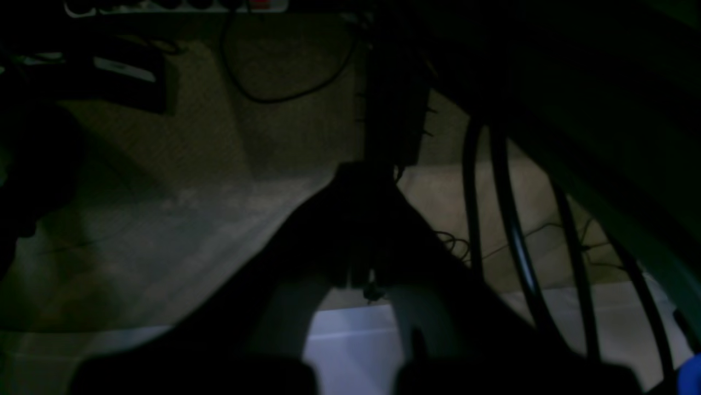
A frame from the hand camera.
Question: For this photo, is the spot at (165, 132) or the spot at (111, 257) closer to the camera?
Answer: In the depth comparison of the spot at (165, 132) and the spot at (111, 257), the closer one is the spot at (165, 132).

Question: The spot at (121, 263) closer than the spot at (309, 178)?
Answer: No.

Question: Taking 27in as the threshold, is the spot at (169, 49) beyond it from the camera?
Answer: No.

Question: For this image, determine the depth of the spot at (261, 132). A rough figure will do.
Answer: The spot at (261, 132) appears at a camera distance of 24in.

Question: the depth at the spot at (171, 113)? A rough figure will do.
Answer: Looking through the camera, the spot at (171, 113) is about 23in away.

